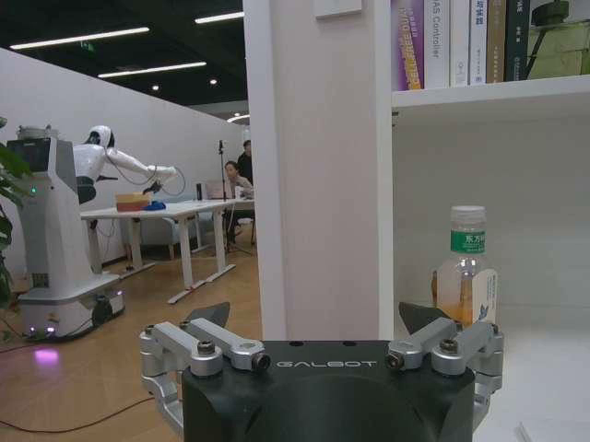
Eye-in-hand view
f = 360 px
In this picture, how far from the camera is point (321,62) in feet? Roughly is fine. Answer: The camera is 2 ft from point (321,62).
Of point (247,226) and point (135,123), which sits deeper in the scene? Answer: Probably point (247,226).
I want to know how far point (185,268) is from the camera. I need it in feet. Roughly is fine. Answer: I'd estimate 10 ft.
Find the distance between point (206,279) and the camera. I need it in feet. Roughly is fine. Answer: Somewhere near 12 ft.
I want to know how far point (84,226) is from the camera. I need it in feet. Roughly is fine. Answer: About 12 ft from the camera.
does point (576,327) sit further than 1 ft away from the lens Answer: yes
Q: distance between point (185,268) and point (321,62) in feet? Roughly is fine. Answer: 9 ft or so.
